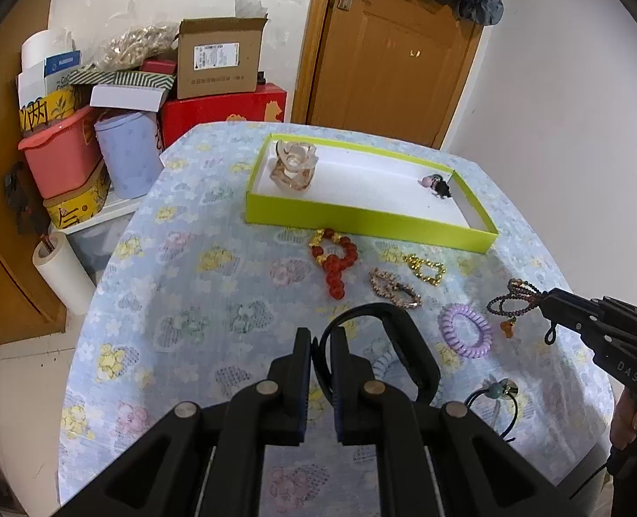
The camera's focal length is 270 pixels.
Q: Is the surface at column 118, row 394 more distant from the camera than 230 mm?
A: no
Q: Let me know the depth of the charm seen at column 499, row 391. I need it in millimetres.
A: 152 mm
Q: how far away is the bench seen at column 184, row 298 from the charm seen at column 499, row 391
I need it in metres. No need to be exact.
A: 0.25 m
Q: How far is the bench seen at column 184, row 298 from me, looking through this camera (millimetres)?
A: 180 mm
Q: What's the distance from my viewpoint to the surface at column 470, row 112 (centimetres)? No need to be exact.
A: 117 cm
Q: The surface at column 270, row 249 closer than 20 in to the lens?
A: yes
